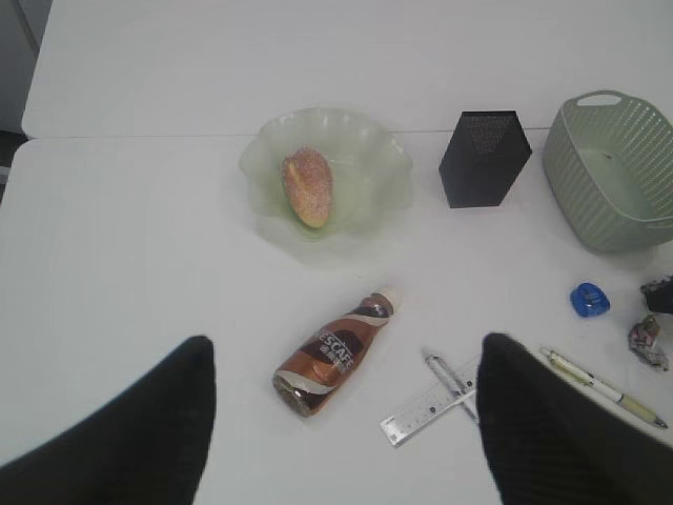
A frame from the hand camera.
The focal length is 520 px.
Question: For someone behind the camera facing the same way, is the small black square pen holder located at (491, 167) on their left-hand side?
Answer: no

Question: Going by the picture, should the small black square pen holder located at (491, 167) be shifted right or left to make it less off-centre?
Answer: left

